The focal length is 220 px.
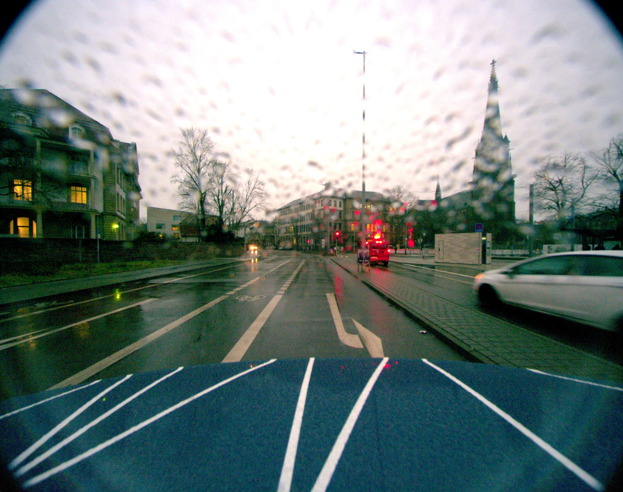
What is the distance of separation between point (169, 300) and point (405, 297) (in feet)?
24.9

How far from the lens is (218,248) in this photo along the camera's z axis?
32875mm

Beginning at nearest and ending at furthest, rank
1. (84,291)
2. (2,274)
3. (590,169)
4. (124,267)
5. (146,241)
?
(84,291), (2,274), (124,267), (146,241), (590,169)

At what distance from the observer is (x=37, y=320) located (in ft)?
18.2

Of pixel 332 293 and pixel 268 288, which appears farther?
pixel 268 288

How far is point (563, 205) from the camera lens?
44.6 meters

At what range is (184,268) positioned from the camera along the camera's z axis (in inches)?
687

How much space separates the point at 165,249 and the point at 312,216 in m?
51.1

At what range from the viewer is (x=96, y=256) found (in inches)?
842

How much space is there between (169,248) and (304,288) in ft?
79.1

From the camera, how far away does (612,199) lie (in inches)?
1612

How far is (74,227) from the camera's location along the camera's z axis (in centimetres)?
2964

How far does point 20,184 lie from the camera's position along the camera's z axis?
21.7m

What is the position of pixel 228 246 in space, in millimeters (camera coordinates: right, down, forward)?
(-13573, -300, 35194)

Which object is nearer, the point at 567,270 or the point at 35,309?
the point at 567,270

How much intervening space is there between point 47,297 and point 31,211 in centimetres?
3263

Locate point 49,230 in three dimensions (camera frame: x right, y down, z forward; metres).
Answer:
(-33.59, -2.27, 27.94)

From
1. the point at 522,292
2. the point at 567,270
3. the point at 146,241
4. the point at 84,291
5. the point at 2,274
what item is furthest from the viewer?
the point at 146,241

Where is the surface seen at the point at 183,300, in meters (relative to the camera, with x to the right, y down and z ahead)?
(-4.39, 1.76, 7.41)

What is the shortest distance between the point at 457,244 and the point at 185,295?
21.3m

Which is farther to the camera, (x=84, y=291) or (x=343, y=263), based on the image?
(x=343, y=263)

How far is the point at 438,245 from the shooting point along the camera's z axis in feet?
69.2

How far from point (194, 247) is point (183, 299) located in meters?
24.3
